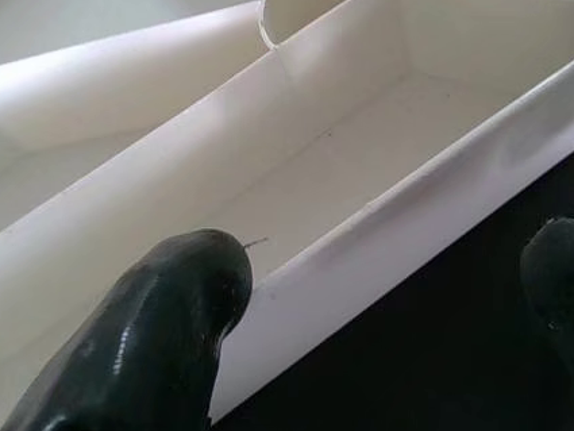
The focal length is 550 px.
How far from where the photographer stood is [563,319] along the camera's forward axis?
82 mm

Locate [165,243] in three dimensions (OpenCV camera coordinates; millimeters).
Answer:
(-19, 5, 89)

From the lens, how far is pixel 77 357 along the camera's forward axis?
6.4 cm

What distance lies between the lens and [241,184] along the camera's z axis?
18.5 centimetres

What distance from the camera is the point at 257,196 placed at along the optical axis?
0.606ft

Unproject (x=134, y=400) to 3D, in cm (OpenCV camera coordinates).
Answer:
(-1.6, 2.0, 6.1)

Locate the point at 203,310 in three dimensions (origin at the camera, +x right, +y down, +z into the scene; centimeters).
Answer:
(-1.2, 1.4, 8.1)

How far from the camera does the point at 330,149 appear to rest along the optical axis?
0.186 meters

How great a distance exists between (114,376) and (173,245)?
0.029 meters

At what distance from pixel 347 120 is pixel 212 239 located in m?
0.110

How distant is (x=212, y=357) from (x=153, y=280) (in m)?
0.017

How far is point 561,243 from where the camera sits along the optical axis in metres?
0.085

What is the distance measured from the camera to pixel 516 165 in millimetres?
137

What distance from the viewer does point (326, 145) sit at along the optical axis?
0.615 ft

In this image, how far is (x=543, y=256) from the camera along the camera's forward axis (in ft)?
0.297
